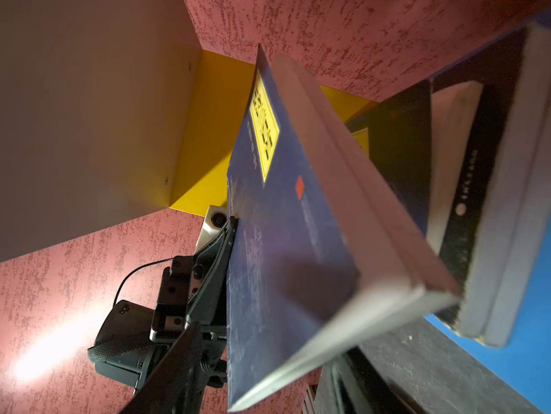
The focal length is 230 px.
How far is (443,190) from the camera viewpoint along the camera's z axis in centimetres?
14.3

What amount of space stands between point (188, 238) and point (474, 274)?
0.602m

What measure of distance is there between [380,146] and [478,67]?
0.068 m

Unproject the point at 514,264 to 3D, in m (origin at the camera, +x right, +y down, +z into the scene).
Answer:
(0.120, 0.027, 0.126)

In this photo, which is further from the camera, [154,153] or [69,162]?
[154,153]

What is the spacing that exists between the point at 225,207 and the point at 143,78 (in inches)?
6.39

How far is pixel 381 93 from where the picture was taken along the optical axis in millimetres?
553

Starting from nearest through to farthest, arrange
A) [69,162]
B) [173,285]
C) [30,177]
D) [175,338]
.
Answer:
1. [30,177]
2. [69,162]
3. [175,338]
4. [173,285]

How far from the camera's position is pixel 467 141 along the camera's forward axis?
0.458 feet

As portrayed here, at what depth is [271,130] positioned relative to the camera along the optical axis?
4.55 inches

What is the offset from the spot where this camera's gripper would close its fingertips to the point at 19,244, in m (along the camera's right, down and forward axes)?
(-0.114, -0.032, 0.007)

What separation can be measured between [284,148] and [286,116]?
0.50 inches

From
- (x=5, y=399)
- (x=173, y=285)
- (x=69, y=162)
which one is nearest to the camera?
(x=69, y=162)

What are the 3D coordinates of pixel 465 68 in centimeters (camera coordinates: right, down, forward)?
(11.6, -8.0, 14.9)

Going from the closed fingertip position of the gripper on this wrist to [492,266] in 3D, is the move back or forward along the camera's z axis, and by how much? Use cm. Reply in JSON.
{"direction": "forward", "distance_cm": 3.0}

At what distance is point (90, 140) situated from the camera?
132 millimetres

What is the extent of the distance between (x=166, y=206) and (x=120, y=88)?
0.532ft

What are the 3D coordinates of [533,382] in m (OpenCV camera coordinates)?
(0.120, 0.077, 0.119)

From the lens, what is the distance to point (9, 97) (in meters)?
0.084

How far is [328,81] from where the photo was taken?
21.75 inches

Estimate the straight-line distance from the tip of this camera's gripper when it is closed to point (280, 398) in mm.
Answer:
745

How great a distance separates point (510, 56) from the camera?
0.123 metres

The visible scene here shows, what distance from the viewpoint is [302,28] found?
15.74 inches

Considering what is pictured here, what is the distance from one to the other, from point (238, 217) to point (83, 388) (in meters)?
0.802

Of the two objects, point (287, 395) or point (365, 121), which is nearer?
point (365, 121)

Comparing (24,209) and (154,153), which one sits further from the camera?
(154,153)

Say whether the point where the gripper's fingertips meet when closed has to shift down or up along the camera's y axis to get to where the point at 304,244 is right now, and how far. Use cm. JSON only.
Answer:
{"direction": "up", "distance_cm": 3.8}
